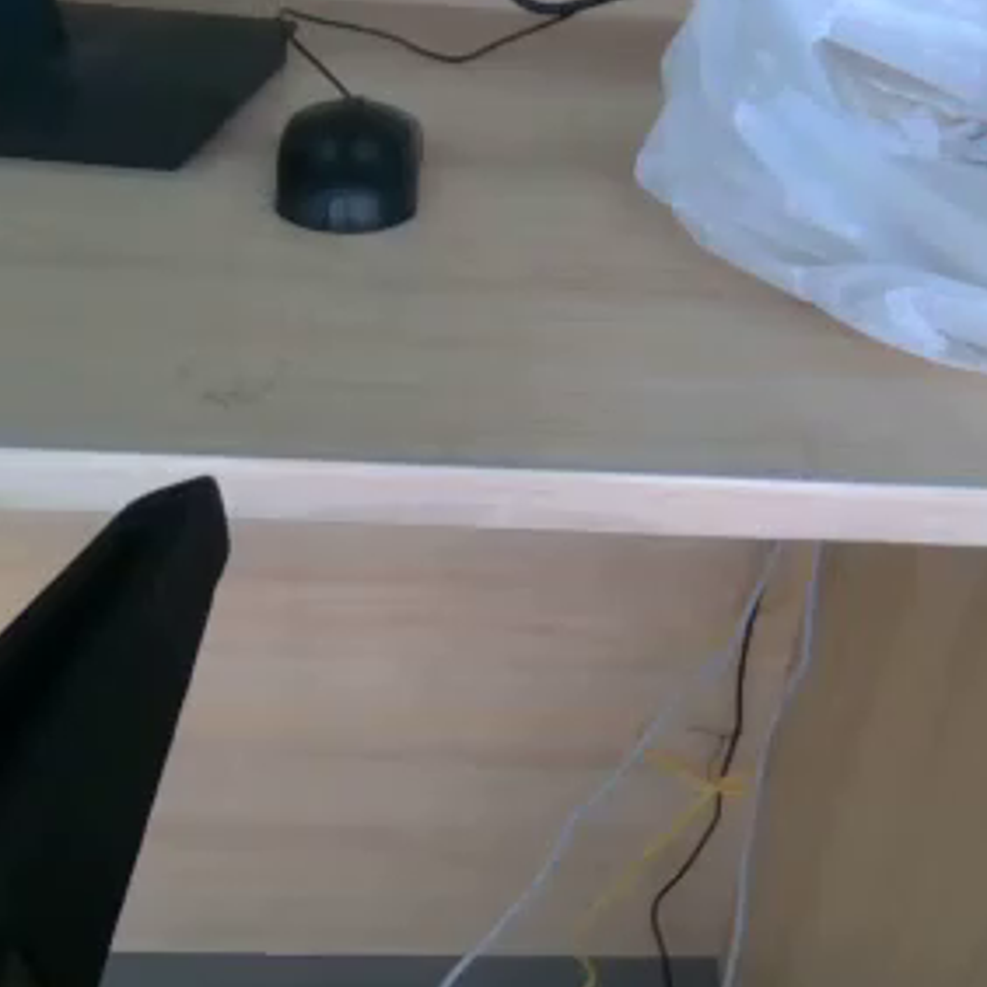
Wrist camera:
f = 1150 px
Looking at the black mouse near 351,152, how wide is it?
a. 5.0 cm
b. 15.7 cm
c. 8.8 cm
a
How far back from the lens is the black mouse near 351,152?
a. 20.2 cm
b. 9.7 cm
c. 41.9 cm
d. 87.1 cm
c
